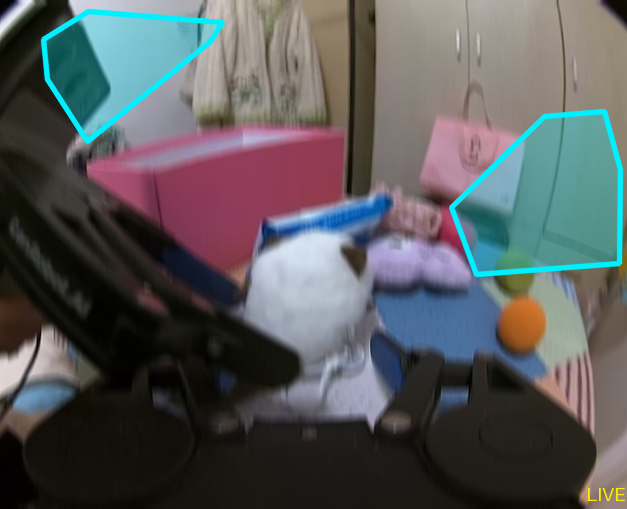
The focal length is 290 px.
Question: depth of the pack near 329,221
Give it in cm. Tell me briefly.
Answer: The pack near 329,221 sits about 20.7 centimetres away.

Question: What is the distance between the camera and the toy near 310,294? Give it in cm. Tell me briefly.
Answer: It's 14.4 centimetres away.

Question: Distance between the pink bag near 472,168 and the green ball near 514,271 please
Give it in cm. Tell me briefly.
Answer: approx 68.4 centimetres

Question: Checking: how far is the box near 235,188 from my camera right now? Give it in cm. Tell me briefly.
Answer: 24.1 centimetres from the camera.

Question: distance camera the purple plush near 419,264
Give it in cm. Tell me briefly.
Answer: It's 22.8 centimetres away.

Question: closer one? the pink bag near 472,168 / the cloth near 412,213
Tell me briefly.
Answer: The cloth is in front.

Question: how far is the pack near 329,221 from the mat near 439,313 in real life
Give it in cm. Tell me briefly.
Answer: It comes to 11.5 centimetres.

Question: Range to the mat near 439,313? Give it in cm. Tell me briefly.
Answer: Roughly 21.9 centimetres.

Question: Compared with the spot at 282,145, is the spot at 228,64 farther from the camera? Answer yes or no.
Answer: Yes

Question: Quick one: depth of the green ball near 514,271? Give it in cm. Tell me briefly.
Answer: Depth: 23.2 centimetres.

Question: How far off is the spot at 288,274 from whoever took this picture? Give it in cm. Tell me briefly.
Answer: Somewhere near 14.8 centimetres.

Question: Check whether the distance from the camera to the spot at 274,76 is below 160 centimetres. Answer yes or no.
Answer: Yes

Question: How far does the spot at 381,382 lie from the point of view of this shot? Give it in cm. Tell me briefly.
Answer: 16.4 centimetres from the camera.

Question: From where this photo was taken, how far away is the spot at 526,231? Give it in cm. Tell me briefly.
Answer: Around 82.6 centimetres.

